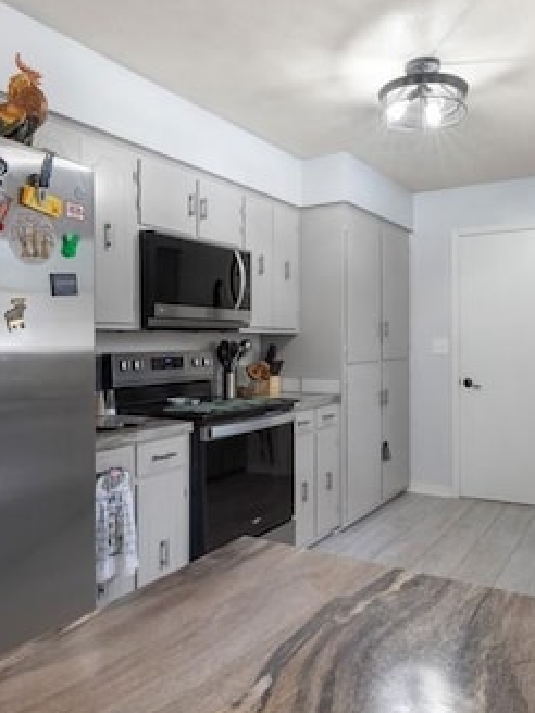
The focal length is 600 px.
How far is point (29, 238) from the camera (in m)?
1.79
